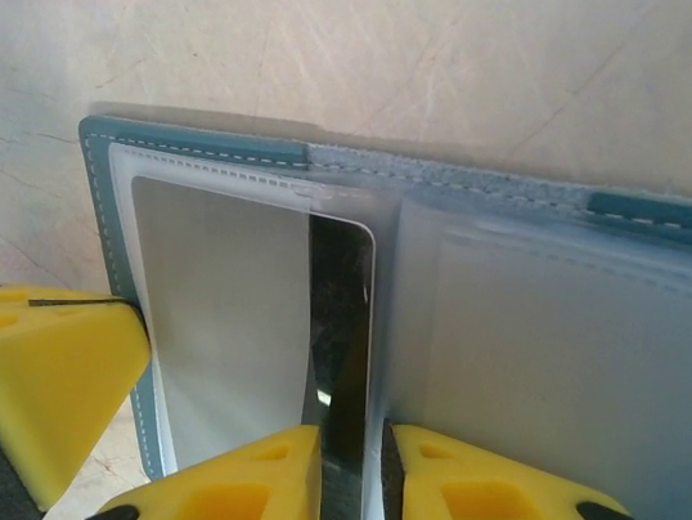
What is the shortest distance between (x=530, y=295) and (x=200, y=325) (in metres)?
0.072

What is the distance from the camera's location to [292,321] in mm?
99

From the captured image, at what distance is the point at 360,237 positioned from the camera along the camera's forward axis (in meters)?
0.084

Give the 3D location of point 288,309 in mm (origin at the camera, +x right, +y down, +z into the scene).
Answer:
(-11, 10, 98)

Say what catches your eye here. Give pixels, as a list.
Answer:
- mirror-shiny card (341, 322)

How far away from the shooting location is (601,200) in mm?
66

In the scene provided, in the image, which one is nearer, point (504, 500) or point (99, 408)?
point (504, 500)

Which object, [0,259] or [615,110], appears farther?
[0,259]

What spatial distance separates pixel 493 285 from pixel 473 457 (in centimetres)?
2.6

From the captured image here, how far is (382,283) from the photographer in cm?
8.5

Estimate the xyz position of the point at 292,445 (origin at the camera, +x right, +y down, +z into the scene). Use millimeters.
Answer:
(-8, 29, 80)

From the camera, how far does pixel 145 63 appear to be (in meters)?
0.096

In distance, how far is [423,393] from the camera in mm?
90

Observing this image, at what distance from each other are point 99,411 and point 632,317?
10.1 centimetres

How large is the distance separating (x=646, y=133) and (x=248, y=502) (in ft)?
0.232

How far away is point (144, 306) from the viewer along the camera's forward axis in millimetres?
122

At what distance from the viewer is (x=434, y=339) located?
0.085 meters

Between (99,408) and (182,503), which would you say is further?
(99,408)
